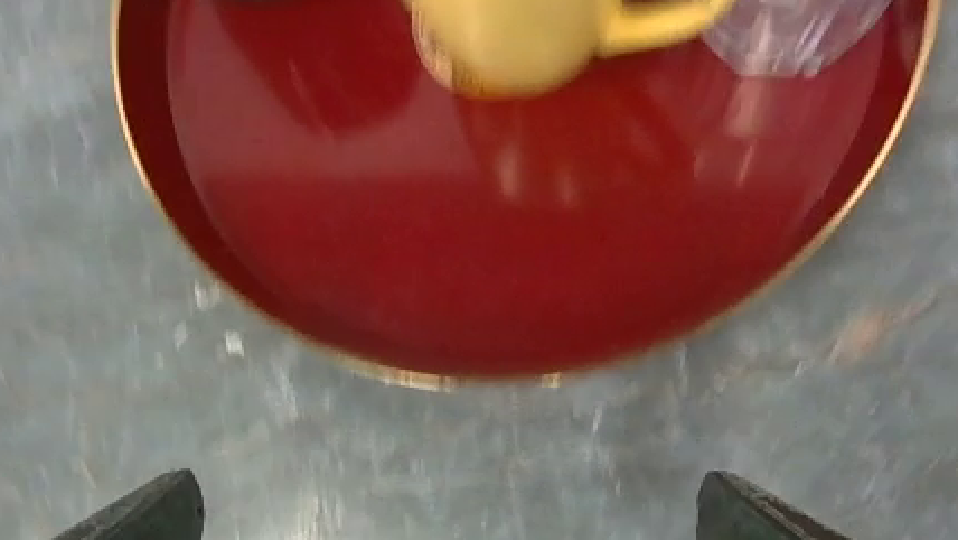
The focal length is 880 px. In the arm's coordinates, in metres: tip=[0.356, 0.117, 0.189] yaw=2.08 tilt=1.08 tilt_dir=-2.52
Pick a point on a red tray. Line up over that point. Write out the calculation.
Red tray: at (459, 258)
Spot straight below the gripper: (545, 524)
Gap right in the image ≈ -0.029 m
Gap up in the image ≈ 0.098 m
Image right, in the arm's axes = (cos(yaw), sin(yaw)) = (cos(2.08), sin(2.08)) = (-0.487, 0.873)
Image up, in the arm's axes = (-sin(yaw), cos(yaw)) = (-0.873, -0.487)
Move = gap right * image right + gap up * image up = -0.029 * (-0.487, 0.873) + 0.098 * (-0.873, -0.487) = (-0.071, -0.073) m
Goal = tip + move = (0.356, 0.117) + (-0.071, -0.073) = (0.285, 0.044) m
Length of the move = sqrt((-0.071)^2 + (-0.073)^2) = 0.102 m
Lined up before the move (within 0.02 m)? 0.102 >= 0.02, so no
